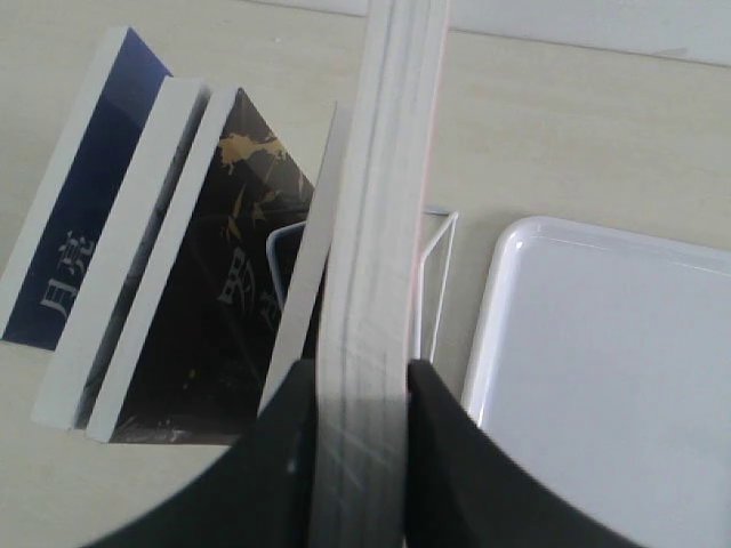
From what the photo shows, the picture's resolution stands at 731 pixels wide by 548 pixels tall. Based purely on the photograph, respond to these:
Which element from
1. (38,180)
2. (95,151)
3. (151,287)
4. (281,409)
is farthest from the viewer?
(38,180)

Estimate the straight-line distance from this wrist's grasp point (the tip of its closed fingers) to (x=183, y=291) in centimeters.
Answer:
12.5

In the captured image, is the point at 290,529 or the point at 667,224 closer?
the point at 290,529

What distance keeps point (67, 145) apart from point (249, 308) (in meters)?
0.106

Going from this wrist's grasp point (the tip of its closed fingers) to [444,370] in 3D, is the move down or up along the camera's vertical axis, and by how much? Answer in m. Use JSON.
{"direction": "down", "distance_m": 0.051}

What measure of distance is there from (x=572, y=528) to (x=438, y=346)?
342mm

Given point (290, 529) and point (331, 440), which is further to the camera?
point (331, 440)

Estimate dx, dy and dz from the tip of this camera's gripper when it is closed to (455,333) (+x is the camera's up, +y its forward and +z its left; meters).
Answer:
(-0.027, 0.277, -0.065)

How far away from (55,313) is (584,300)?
0.318m

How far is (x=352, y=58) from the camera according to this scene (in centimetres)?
48.5

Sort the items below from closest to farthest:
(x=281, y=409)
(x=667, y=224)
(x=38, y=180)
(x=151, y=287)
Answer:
(x=281, y=409) < (x=151, y=287) < (x=667, y=224) < (x=38, y=180)

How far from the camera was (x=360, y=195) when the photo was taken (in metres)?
0.092

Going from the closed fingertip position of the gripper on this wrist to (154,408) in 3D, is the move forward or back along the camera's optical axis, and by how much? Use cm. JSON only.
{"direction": "forward", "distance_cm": 9.6}

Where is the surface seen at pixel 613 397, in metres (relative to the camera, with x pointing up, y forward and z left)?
(-0.095, 0.366, -0.161)

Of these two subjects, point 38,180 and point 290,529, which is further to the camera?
point 38,180

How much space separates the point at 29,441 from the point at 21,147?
25.5cm

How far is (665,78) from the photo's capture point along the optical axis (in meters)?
0.436

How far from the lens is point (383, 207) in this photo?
0.302 feet

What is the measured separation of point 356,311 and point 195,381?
6.76 inches

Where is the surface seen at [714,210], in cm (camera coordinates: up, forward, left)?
(2.8, 39.7, -24.5)

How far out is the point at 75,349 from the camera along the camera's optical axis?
20.5cm

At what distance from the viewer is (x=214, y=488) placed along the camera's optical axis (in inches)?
2.61

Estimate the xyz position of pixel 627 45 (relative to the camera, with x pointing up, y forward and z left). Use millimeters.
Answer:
(160, 441, -205)

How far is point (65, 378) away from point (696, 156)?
42.1cm

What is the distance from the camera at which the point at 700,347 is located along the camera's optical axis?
368 millimetres

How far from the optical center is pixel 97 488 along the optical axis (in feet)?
1.308

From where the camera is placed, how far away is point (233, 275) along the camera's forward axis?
25.5cm
